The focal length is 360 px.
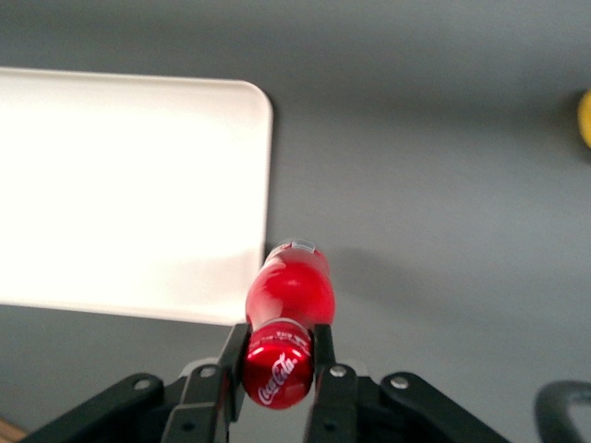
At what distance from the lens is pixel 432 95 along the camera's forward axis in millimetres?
383

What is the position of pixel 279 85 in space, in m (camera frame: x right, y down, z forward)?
(-0.023, -0.150, 0.389)

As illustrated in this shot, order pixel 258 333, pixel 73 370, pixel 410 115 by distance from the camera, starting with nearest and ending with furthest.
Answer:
pixel 258 333 < pixel 410 115 < pixel 73 370

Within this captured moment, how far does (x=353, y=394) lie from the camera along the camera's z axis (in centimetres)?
9.7

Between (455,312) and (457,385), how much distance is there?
0.283ft

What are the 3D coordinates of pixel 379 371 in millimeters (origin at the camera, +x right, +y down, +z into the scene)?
(91, 173, 408)

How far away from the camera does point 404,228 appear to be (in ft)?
1.295

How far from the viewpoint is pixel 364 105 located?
387 millimetres

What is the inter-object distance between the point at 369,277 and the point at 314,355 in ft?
0.926

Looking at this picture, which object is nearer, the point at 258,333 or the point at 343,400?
the point at 343,400

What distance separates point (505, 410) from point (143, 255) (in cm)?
45.3

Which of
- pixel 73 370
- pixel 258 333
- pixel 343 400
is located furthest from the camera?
pixel 73 370

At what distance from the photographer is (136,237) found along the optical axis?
407mm

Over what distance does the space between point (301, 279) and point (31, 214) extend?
38.9cm

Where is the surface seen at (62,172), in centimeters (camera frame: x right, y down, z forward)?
(-27.3, -5.7, 40.5)

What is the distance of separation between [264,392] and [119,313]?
0.354 metres

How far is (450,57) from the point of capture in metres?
0.379

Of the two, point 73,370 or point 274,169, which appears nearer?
point 274,169

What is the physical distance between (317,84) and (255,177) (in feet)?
0.401

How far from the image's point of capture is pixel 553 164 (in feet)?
1.256

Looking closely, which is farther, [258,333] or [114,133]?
[114,133]

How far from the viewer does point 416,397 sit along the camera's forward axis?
0.095m

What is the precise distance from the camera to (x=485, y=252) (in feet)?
1.289
